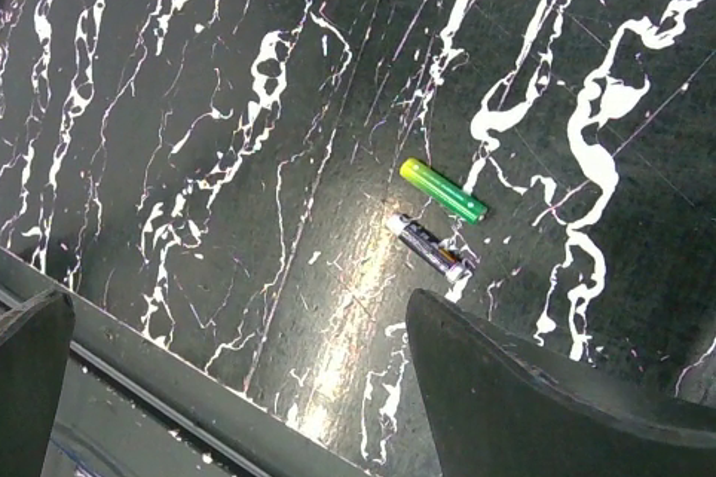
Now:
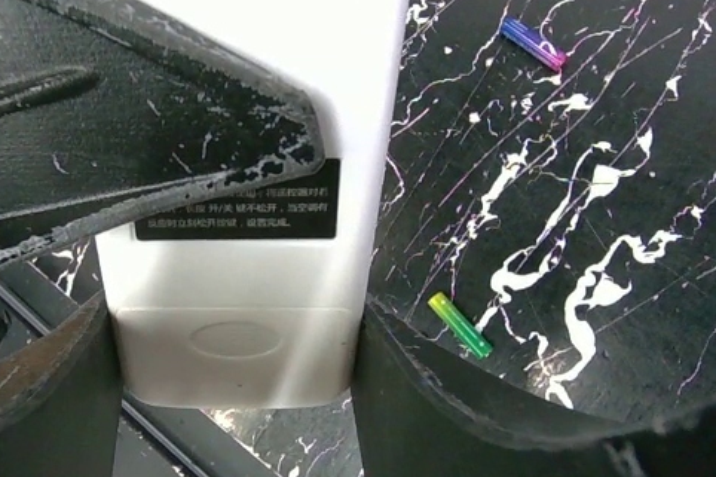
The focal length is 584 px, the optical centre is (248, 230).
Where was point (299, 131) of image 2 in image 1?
moved
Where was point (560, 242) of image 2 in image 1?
[546, 56]
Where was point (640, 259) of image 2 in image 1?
[654, 44]
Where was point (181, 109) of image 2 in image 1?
moved
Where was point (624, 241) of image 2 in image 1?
[628, 29]
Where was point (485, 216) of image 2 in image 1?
[448, 54]
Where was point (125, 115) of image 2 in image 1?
moved
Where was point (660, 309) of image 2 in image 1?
[694, 101]
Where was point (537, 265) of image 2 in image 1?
[522, 93]
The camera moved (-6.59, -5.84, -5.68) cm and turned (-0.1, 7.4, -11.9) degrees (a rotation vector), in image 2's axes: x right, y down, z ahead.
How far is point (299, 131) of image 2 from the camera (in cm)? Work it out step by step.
Match in image 1: it moved, so can't triangulate
Depth ≈ 8.5 cm
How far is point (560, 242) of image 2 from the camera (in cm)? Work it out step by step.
Match in image 1: (546, 56)
Lens distortion: small
Corrected for the turn = (546, 56) rotated by (0.1, -7.4, 11.9) degrees = (484, 119)
Disparity in y = 119 − 242 = -123 px
Pixels from centre = 119 − 230 = -111 px
Depth = (focal length × move down − pixels from centre × move ahead) / disparity = (584 × (-5.84) − (-111) × (-5.68)) / (-123) = (-3410.56 − 630.48) / (-123) = -4041.04 / (-123) = 32.9 cm
